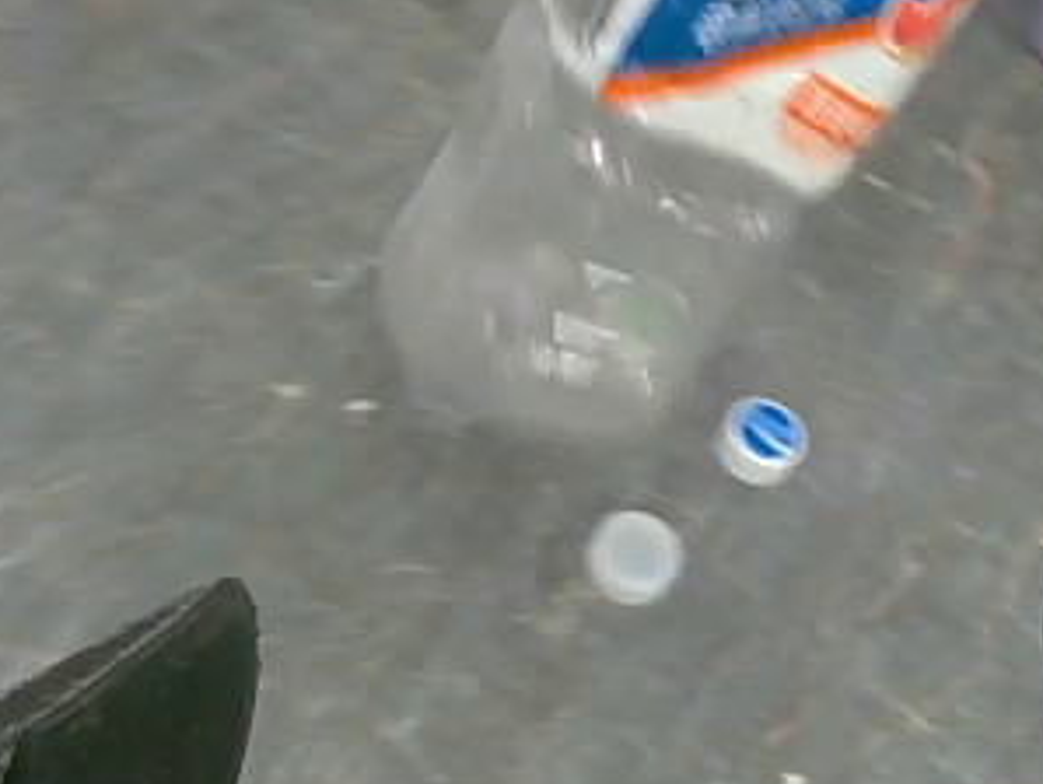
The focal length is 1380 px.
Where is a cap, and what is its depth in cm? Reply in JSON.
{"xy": [761, 439], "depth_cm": 52.3}
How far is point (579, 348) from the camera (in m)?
0.259
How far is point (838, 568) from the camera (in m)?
0.522
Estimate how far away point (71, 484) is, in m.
0.453
